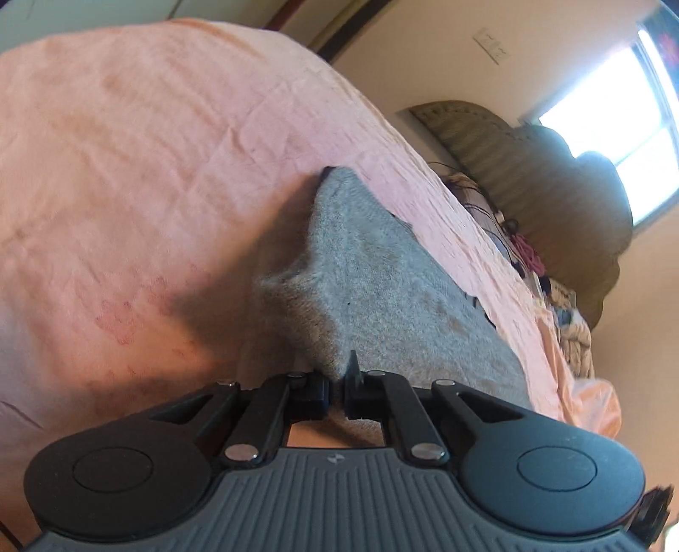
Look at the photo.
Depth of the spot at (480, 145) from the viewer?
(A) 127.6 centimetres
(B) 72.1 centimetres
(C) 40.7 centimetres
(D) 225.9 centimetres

(A)

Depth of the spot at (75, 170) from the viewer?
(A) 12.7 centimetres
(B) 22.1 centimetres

(A)

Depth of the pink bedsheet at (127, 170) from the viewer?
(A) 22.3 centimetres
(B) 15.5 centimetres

(B)

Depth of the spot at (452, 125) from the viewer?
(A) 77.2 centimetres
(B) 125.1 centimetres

(B)

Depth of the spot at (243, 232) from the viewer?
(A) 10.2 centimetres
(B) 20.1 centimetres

(B)

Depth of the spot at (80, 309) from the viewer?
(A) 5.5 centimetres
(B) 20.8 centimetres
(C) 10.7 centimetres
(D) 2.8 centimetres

(C)

